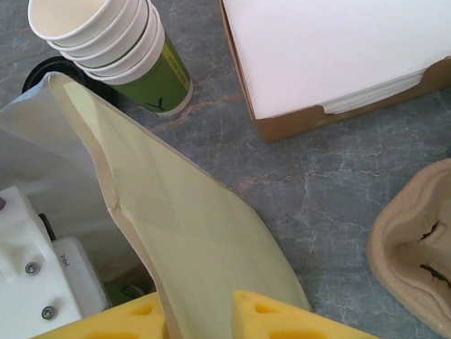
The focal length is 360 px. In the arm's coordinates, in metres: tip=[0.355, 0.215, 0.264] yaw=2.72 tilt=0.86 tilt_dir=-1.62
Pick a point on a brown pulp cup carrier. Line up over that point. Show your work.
Brown pulp cup carrier: at (429, 237)
Spot straight below the gripper: (204, 306)
Gap right in the picture ≈ 0.093 m
Gap up in the picture ≈ 0.042 m
Picture right, in the arm's axes = (cos(yaw), sin(yaw)) = (cos(2.72), sin(2.72)) = (-0.912, 0.409)
Picture up, in the arm's axes = (-sin(yaw), cos(yaw)) = (-0.409, -0.912)
Move = gap right * picture right + gap up * picture up = 0.093 * (-0.912, 0.409) + 0.042 * (-0.409, -0.912) = (-0.102, 0.000) m
Goal = tip + move = (0.355, 0.215) + (-0.102, 0.000) = (0.253, 0.215) m
Length of the move = sqrt((-0.102)^2 + 0.000^2) = 0.102 m
Lined up before moving (within 0.02 m)? 0.102 >= 0.02, so no
